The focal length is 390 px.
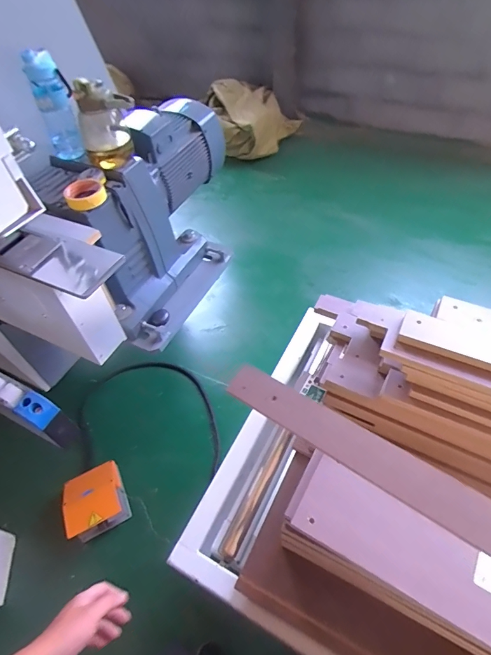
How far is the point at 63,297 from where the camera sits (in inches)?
33.00

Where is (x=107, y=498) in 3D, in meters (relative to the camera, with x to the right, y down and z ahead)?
(-0.456, 0.568, 1.289)

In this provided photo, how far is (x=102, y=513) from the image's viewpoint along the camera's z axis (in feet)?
4.150

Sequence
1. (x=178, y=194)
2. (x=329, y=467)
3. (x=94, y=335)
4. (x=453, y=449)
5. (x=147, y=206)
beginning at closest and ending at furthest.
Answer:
1. (x=329, y=467)
2. (x=453, y=449)
3. (x=94, y=335)
4. (x=147, y=206)
5. (x=178, y=194)

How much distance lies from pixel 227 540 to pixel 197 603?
0.570 metres

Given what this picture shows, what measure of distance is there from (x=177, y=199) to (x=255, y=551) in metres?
1.019

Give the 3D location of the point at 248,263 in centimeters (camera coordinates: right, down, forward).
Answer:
(1.6, -34.8, 211.8)

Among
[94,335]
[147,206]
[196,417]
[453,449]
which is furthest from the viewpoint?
[196,417]

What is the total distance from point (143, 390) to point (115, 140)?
1033 mm

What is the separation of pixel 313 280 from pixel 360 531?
169.8 centimetres

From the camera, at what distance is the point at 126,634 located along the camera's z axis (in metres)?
1.128

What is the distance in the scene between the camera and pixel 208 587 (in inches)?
28.26

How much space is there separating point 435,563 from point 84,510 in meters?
1.129

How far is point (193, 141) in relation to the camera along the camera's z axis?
124.5 centimetres

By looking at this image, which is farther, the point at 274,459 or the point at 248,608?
the point at 274,459

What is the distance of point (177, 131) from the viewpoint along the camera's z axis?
3.921 feet

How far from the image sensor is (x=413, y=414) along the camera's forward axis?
0.687 m

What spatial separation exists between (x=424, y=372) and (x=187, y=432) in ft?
3.832

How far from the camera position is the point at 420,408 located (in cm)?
67.8

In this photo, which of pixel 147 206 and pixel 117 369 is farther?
pixel 117 369

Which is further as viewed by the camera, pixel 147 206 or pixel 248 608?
pixel 147 206

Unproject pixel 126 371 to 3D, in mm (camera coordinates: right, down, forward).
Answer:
(-533, 195, 1741)

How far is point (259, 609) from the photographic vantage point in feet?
2.268
